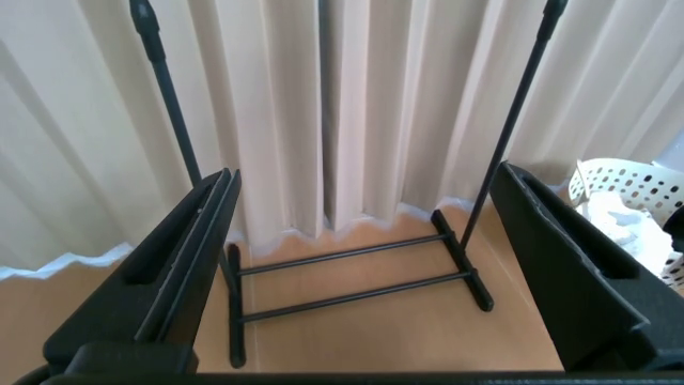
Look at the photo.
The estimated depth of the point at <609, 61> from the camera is 1060 millimeters.
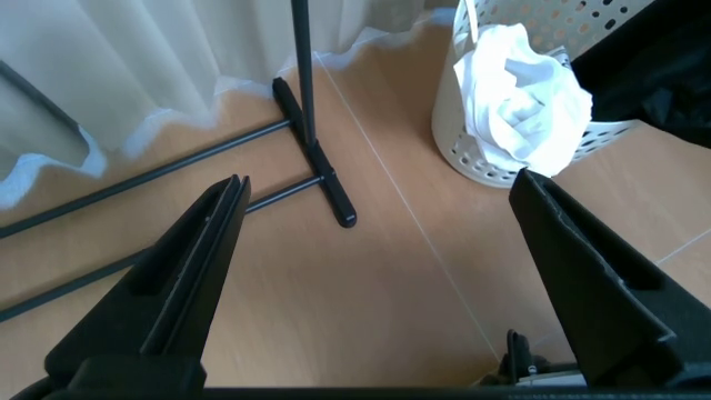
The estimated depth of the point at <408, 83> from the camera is 953 millimeters.
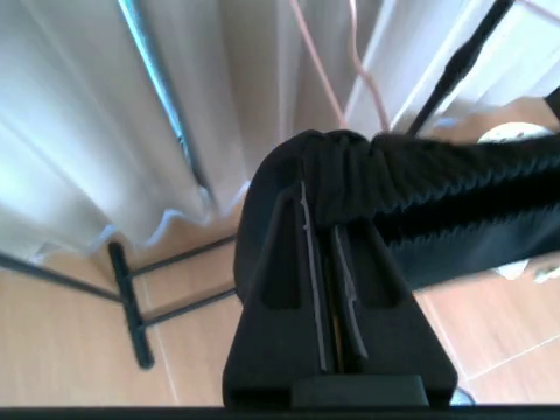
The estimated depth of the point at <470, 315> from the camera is 1225 millimeters.
